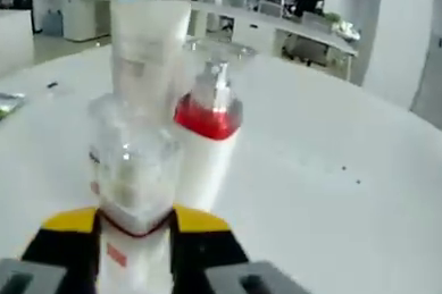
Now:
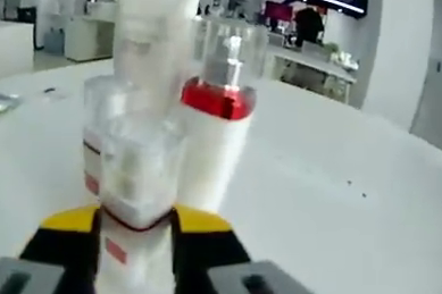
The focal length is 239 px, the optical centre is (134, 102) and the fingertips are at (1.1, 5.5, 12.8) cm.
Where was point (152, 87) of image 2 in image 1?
[148, 104]
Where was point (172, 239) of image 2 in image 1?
[170, 239]
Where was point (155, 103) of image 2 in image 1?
[151, 114]
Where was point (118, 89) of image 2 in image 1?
[116, 110]
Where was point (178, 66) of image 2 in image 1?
[172, 84]
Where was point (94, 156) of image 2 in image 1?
[95, 163]
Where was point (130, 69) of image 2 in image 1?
[126, 90]
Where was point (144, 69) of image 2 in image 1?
[140, 89]
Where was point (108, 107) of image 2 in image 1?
[107, 125]
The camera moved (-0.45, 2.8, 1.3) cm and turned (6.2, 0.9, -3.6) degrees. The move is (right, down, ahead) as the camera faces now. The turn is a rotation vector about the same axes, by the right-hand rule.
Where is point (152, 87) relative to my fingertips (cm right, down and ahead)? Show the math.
Same point in image 1: (148, 104)
Lens distortion: small
Without the rotation = (148, 104) rotated by (-6.2, -0.9, 3.6) degrees = (143, 131)
Shift in y = 131 - 87 = 44 px
Pixels from centre = 131 - 102 = 29 px
Depth = (focal length · move down - pixels from centre · move ahead) / shift = (239 · 2.8 - 29 · 1.3) / 44 = (669.2 - 37.7) / 44 = 631.5 / 44 = 14.4 cm
Right of the camera = (x - centre x) · depth / focal length = (152 - 134) · 14.4 / 239 = 1.1 cm
Down from the camera = (y - centre y) · depth / focal length = (87 - 102) · 14.4 / 239 = -0.9 cm
Offset = (right, down, depth) - fingertips = (1.1, -0.9, 14.4) - (1.1, 5.5, 12.8) = (0.0, -6.4, 1.6) cm
Between the fingers? no
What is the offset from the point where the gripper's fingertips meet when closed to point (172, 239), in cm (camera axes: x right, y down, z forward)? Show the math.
Same point in image 1: (170, 239)
Lens distortion: too large to triangulate
Depth ≈ 9.5 cm
Right of the camera ≈ 1.7 cm
Down from the camera ≈ 6.3 cm
Offset = (right, down, depth) - fingertips = (1.7, 6.3, 9.5) - (1.1, 5.5, 12.8) = (0.6, 0.8, -3.3) cm
Between the fingers? maybe
